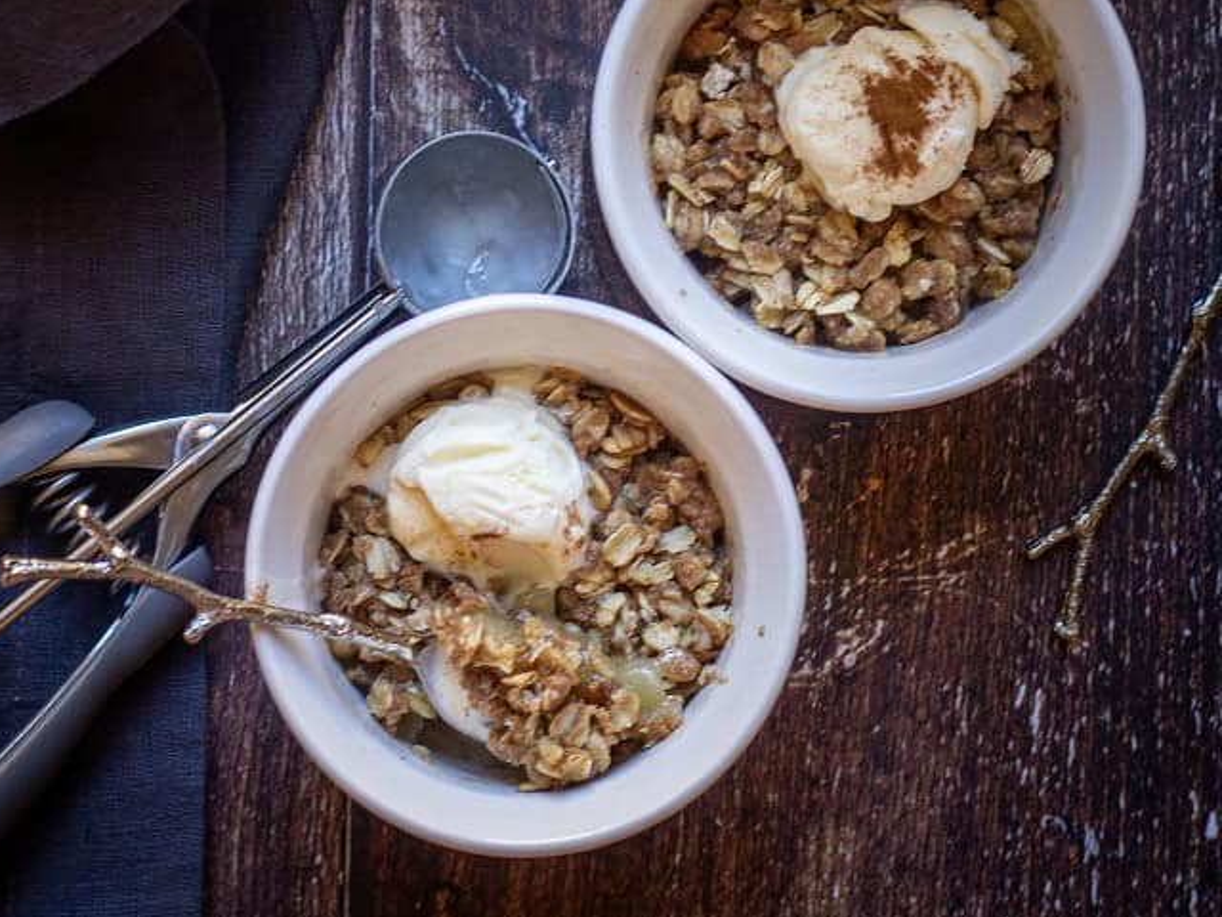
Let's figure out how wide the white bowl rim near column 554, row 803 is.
9.9 cm.

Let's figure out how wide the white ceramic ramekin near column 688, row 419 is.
10.0 cm.

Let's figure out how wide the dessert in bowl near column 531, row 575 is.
10.0 cm.

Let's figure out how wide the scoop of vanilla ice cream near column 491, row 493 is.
3.7 cm.

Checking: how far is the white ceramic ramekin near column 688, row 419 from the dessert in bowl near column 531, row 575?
4.1 cm.

